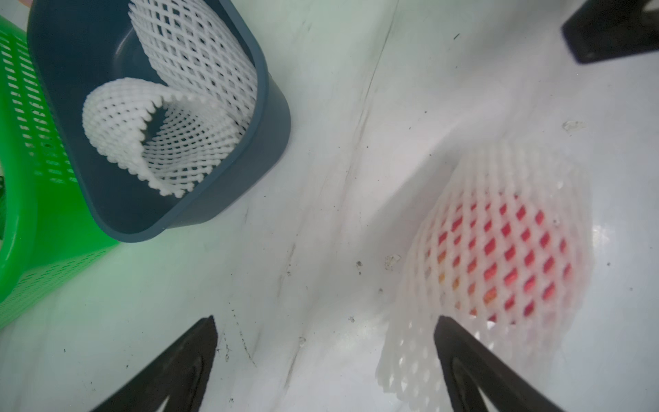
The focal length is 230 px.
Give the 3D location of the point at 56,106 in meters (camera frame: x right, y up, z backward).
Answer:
(-0.218, 0.071, -0.185)

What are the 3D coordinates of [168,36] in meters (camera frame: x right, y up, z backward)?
(-0.107, 0.104, -0.156)

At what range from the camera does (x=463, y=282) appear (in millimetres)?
121

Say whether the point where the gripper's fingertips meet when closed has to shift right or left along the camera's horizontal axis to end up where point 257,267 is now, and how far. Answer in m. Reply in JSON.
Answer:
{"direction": "left", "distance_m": 0.059}

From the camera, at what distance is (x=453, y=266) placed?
0.410 feet

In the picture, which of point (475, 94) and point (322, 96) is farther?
point (322, 96)

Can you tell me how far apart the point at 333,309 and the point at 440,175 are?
121 millimetres

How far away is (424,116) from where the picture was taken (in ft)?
0.542

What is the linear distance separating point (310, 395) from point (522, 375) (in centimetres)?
14.2

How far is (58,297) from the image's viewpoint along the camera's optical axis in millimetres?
263

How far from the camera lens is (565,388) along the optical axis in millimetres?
138

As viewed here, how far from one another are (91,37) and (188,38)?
17.4cm

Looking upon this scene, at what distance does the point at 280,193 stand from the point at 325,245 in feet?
0.181

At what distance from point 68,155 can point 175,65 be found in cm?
10.7

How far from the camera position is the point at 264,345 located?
0.192m

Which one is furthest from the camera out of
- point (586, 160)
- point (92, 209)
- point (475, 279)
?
point (92, 209)

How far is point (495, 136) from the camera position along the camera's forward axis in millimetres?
153

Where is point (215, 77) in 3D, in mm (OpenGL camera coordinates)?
(-76, 78, -156)

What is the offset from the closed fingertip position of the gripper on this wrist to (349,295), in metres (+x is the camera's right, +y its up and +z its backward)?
(0.017, -0.017, -0.079)

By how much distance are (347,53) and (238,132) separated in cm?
10.3

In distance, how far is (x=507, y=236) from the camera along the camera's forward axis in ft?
0.388

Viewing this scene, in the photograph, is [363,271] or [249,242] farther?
[249,242]

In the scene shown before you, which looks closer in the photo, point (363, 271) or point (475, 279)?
point (475, 279)

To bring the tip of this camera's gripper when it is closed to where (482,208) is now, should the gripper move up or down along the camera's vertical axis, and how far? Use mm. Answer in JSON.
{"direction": "up", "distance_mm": 46}

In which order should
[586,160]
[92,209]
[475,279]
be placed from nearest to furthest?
[475,279], [586,160], [92,209]

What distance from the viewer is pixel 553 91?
0.145m

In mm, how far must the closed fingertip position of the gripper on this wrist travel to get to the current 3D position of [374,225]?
90
